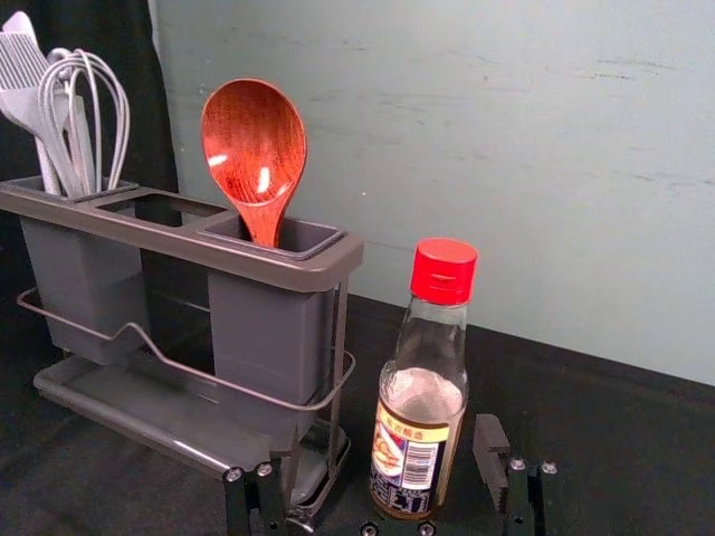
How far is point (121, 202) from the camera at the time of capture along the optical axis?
0.868 feet

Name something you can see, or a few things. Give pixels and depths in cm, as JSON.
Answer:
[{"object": "bottle", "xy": [421, 429], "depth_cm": 22.2}]

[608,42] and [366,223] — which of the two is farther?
[366,223]

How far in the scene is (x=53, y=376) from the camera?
1.088 feet

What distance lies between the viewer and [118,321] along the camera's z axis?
306mm

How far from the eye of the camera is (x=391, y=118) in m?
0.723

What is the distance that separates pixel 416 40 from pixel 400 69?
1.84 inches

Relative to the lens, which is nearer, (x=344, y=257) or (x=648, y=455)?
(x=344, y=257)

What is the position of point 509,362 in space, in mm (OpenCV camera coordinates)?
(146, 89, 419)

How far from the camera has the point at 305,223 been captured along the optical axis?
0.247 metres

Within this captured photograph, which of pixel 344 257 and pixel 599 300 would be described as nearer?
pixel 344 257

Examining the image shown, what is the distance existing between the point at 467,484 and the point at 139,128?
85.1 cm

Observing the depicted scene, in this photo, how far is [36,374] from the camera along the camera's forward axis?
0.327 metres

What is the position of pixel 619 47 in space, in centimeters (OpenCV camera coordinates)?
(34.9, -29.5, 57.9)

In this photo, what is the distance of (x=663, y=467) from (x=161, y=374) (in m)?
0.386

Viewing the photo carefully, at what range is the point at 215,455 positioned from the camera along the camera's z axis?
0.290 m

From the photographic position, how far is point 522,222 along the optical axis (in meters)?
0.705

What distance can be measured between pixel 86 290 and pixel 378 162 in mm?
558
